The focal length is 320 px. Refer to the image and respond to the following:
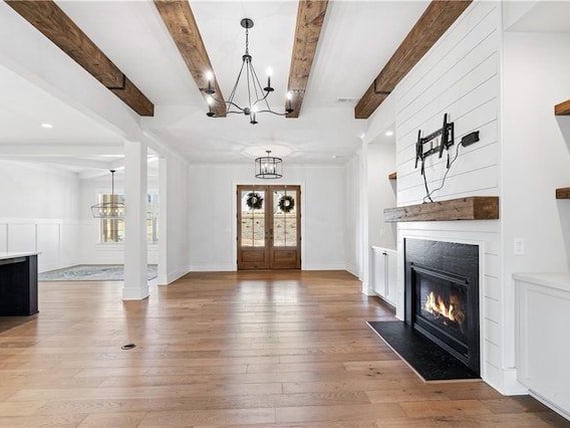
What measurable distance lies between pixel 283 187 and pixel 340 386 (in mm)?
6274

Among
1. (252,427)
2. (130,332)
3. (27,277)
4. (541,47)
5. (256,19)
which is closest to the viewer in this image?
(252,427)

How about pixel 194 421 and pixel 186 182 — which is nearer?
pixel 194 421

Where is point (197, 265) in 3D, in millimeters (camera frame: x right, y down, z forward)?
(-2253, 1321, 8058)

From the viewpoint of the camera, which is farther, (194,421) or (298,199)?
(298,199)

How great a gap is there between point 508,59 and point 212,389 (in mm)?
3180

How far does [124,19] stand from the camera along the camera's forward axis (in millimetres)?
2824

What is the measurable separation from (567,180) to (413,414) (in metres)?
1.92

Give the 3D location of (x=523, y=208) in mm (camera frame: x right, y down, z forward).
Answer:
(1664, -39, 2239)

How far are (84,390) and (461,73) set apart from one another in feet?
12.7

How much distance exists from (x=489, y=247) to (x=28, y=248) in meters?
9.89

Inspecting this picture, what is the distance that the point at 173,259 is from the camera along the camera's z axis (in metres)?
6.71

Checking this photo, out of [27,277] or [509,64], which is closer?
[509,64]

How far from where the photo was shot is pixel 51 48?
2981 millimetres

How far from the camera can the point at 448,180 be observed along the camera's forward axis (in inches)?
113

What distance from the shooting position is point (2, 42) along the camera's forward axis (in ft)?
8.00

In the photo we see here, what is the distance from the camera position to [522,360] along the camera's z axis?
219cm

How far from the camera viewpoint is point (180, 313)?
4262 mm

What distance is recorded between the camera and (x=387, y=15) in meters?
2.81

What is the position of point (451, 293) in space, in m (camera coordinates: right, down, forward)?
(1.51, 0.73, 2.91)

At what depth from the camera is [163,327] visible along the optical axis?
372cm

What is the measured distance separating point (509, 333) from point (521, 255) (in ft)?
1.81

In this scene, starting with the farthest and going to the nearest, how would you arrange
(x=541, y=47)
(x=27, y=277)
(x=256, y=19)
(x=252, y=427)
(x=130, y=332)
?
(x=27, y=277)
(x=130, y=332)
(x=256, y=19)
(x=541, y=47)
(x=252, y=427)
